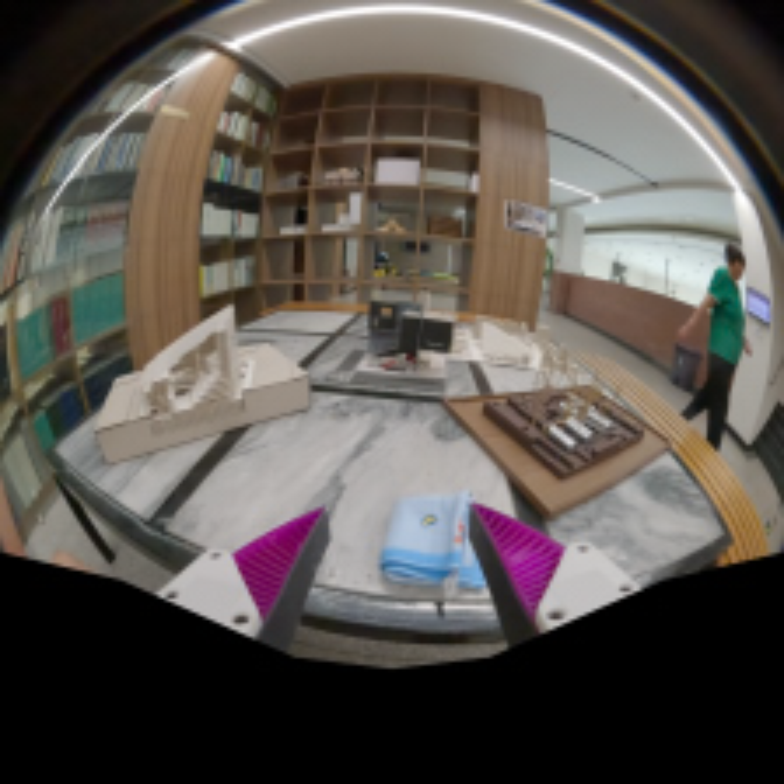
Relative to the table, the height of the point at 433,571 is 3 cm.
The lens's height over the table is 36 cm.
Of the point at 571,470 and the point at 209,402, the point at 571,470 is lower.
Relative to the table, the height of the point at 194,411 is 7 cm.
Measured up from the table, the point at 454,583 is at 2 cm.
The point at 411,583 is 0 cm above the table.
